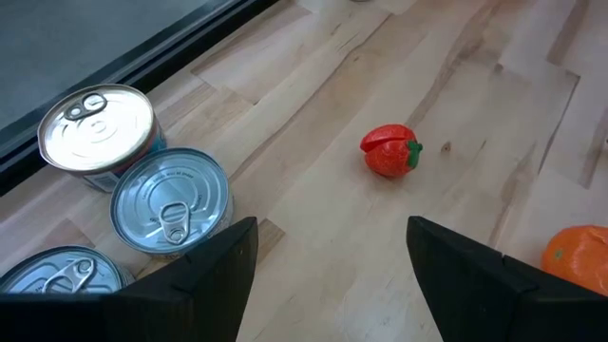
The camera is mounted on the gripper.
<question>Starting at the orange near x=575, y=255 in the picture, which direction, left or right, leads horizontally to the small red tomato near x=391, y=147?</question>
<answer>left</answer>
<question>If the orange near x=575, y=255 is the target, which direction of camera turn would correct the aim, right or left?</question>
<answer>right</answer>
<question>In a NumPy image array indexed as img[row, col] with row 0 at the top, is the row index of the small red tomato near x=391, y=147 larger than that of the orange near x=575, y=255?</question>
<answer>no</answer>
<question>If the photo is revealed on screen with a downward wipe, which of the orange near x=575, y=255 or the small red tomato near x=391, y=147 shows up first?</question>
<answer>the small red tomato</answer>
